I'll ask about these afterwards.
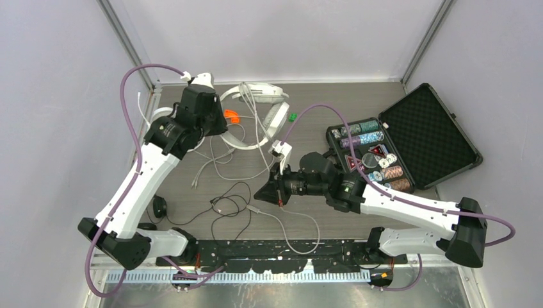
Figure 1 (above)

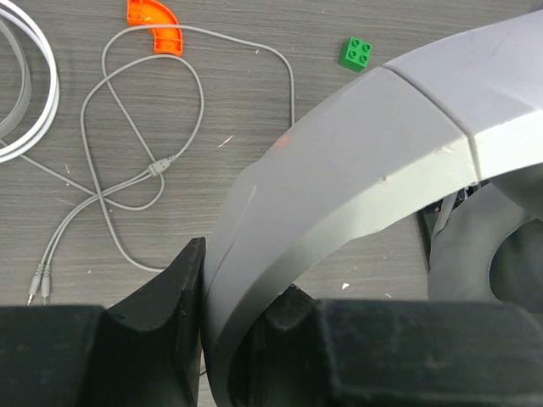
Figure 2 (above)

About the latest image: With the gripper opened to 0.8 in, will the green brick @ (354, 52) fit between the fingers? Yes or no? No
